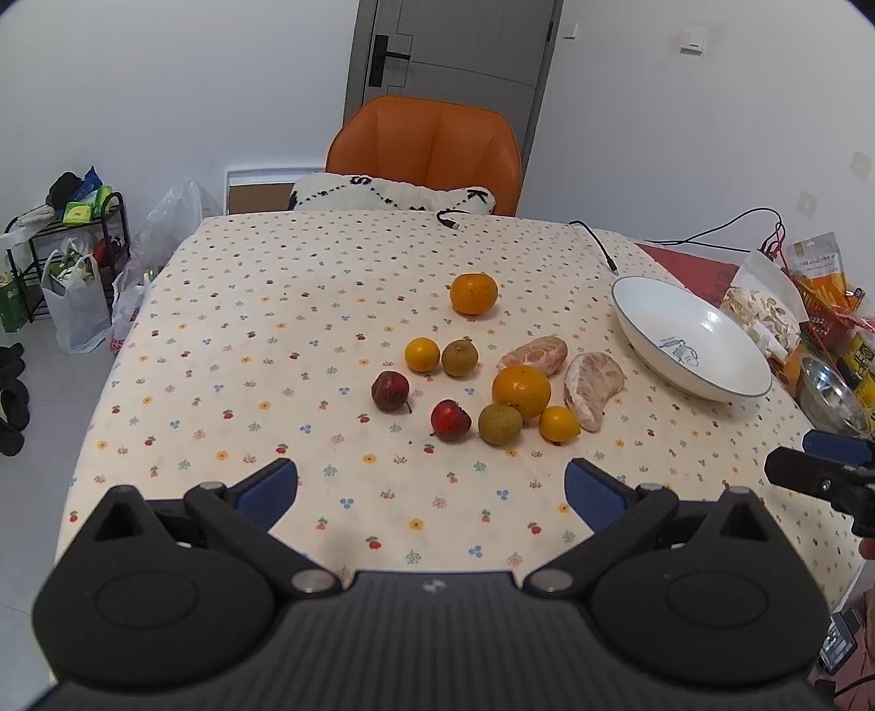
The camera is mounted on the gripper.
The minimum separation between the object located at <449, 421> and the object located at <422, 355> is 0.047 m.
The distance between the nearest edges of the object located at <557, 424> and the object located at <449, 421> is 0.050 m.
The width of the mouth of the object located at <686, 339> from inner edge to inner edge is 0.197 m.
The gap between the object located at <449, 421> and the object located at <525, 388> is 0.026 m.
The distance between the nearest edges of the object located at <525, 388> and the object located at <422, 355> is 0.045 m.
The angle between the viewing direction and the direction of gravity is 52 degrees.
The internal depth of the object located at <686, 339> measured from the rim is 0.034 m.
